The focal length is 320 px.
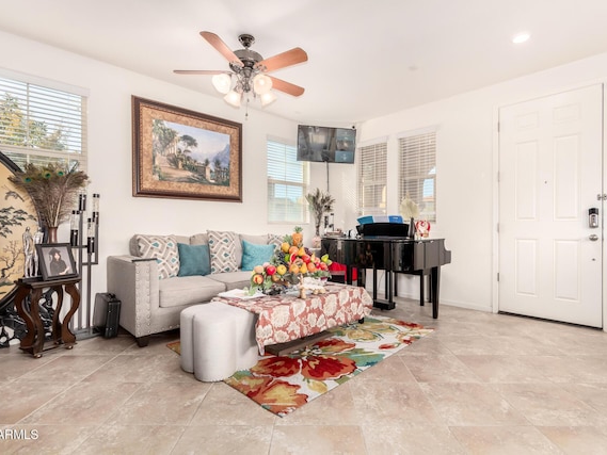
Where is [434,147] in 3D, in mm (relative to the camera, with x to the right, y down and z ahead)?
(1857, -1134, 4497)

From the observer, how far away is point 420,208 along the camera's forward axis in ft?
15.2

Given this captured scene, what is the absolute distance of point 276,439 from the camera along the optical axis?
158cm

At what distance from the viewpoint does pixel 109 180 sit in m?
3.46

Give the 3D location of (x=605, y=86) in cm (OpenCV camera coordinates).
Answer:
(305, -142, 321)

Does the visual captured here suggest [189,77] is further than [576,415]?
Yes

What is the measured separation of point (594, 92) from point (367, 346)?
3.49 metres

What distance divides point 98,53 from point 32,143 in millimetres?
1099

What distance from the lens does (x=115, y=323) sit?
3.03 metres

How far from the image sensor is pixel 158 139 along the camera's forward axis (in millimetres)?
3823

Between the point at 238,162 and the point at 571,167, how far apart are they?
401cm

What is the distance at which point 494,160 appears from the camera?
3.95m

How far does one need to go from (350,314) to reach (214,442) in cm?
168

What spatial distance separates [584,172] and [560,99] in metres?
0.85

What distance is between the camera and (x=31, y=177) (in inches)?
108

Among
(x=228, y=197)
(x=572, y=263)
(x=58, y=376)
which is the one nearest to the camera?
(x=58, y=376)

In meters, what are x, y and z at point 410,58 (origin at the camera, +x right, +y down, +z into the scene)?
(1.10, -1.74, 3.26)

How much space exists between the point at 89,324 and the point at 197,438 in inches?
90.6

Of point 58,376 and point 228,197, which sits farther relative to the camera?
point 228,197

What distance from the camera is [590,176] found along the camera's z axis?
3.30m

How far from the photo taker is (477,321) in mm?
3603

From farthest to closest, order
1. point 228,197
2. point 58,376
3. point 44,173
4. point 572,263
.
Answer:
point 228,197 > point 572,263 > point 44,173 > point 58,376
